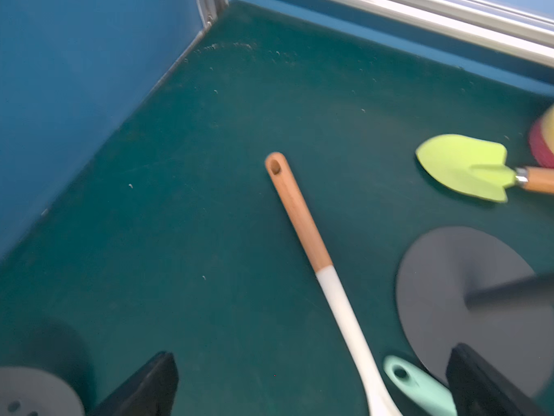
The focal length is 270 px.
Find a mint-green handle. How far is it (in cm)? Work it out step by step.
Pixel: (419, 387)
Edges: (413, 401), (432, 377)
Size in pixels = √((432 − 413)² + (401 − 377)²) = 31 px
Real size ≈ 2.3 cm
Depth = focal length × real size ÷ size in pixels = 270 × 2.3 ÷ 31 = 20.0 cm
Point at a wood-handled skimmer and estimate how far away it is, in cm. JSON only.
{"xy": [298, 213], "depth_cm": 25.5}
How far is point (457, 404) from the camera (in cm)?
8.6
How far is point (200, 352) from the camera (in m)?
0.218
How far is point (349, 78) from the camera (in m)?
0.364
